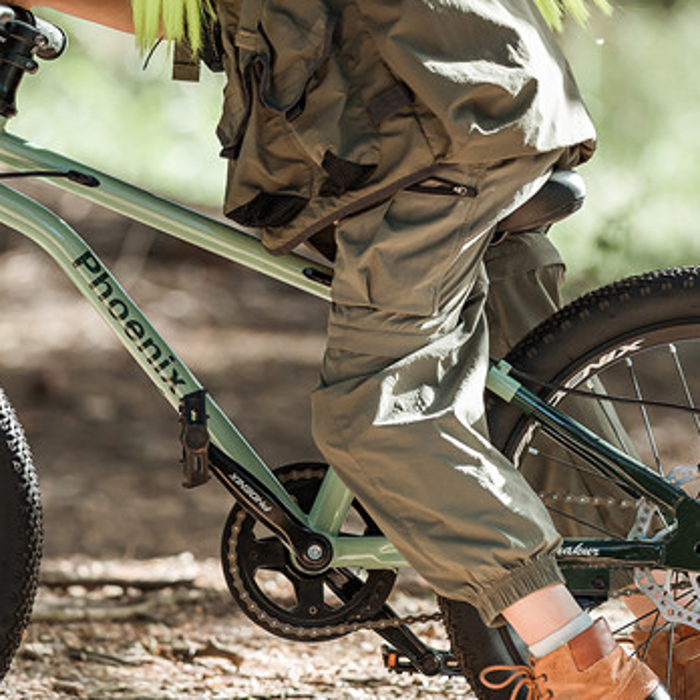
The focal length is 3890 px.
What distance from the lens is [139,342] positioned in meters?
6.08

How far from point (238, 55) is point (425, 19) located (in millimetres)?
306

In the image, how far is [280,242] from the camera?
5.85 meters

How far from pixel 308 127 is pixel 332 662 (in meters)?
2.42

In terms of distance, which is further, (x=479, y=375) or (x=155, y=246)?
(x=155, y=246)

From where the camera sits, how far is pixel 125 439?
40.7 ft

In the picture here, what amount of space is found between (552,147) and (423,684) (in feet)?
6.44

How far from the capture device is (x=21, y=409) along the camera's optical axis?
501 inches

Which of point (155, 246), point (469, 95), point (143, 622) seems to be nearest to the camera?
point (469, 95)

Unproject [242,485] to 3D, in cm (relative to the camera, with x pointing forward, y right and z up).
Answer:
(593, -16, -21)

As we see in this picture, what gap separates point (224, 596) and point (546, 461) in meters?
2.66

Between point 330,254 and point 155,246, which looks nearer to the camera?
point 330,254

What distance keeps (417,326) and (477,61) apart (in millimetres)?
395

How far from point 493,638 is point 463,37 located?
95cm

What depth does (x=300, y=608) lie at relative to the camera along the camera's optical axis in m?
5.91

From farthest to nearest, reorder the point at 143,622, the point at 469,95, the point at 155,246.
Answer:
1. the point at 155,246
2. the point at 143,622
3. the point at 469,95

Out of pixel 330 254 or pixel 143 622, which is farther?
pixel 143 622

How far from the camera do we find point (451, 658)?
5964mm

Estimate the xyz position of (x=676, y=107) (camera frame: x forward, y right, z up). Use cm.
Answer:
(2349, 197, 146)

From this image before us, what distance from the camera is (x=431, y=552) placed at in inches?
218

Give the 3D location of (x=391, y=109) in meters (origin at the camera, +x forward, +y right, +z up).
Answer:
(5.50, 0.06, 0.34)

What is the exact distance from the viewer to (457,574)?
5.54 meters

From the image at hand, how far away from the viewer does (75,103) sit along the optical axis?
2186 cm
